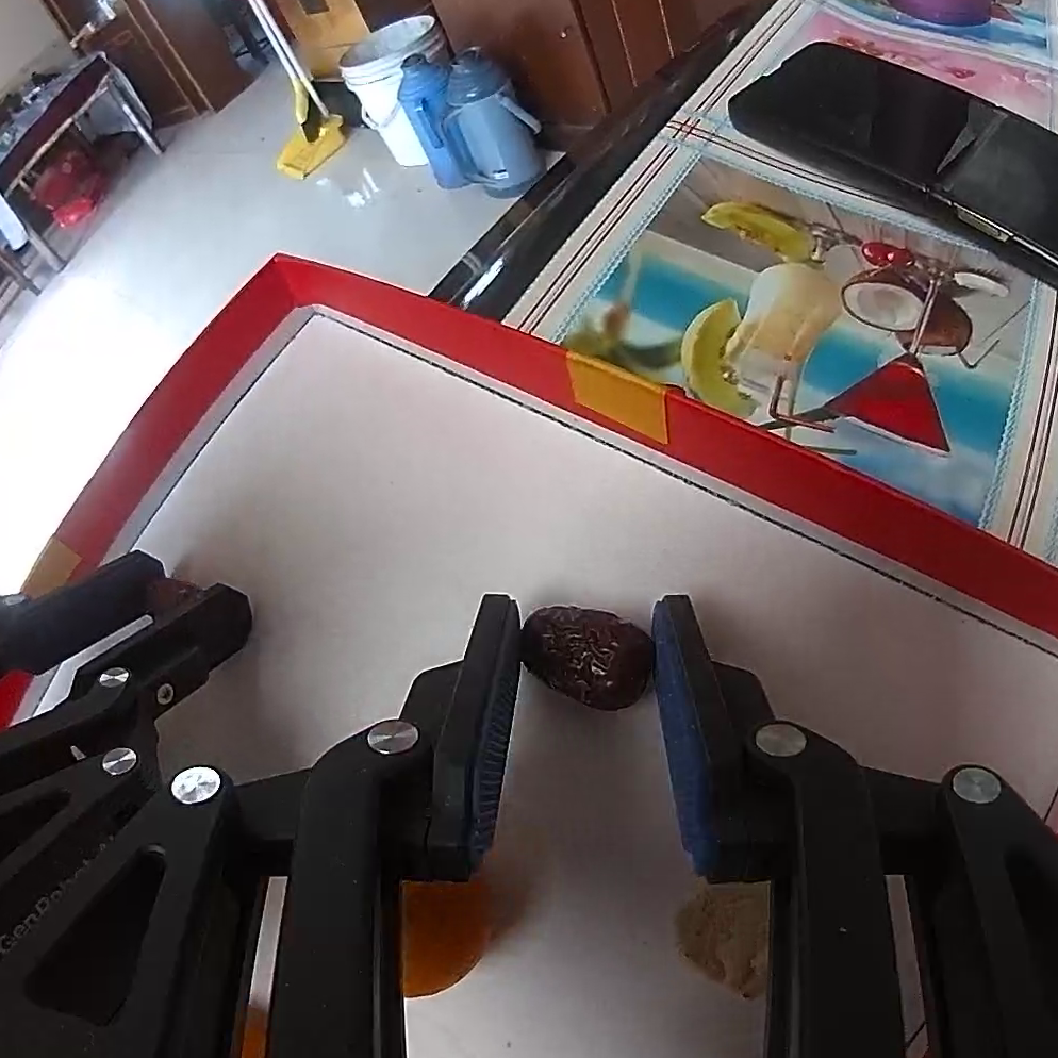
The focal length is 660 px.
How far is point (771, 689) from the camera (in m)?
0.117
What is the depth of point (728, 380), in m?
0.173
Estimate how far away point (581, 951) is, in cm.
9.8
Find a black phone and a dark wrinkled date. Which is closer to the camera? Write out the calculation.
Black phone: pixel (988, 175), depth ~ 17.5 cm
Dark wrinkled date: pixel (597, 659), depth ~ 11.6 cm
Compare the depths: 11.6 < 17.5
Answer: dark wrinkled date
